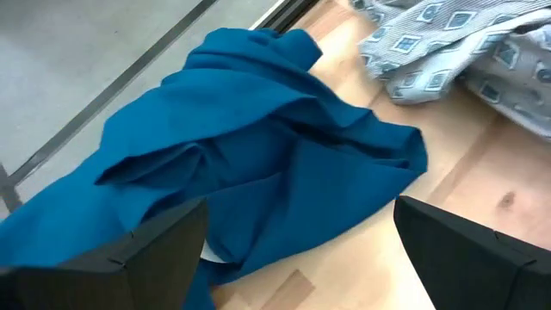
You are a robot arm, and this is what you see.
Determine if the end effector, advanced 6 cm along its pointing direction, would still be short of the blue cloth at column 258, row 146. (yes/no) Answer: yes
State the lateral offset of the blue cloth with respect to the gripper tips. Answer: left 2.6 cm
